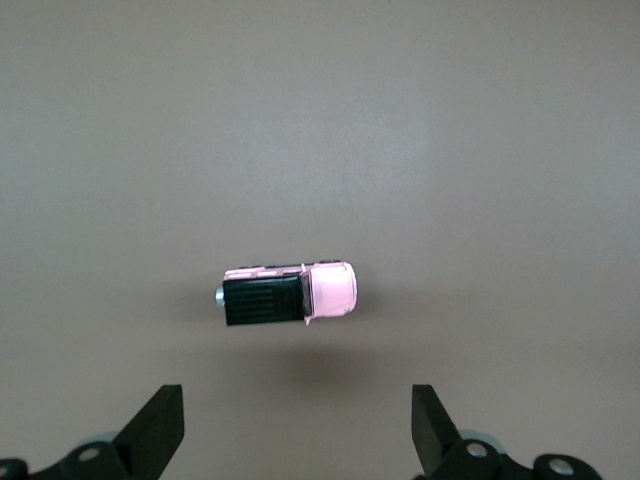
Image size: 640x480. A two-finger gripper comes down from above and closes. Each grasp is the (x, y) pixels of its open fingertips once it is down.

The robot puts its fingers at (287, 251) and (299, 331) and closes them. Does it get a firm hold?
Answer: Yes

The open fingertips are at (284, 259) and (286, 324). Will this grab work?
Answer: Yes

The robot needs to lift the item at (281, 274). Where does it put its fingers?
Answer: [[286, 257], [292, 325]]

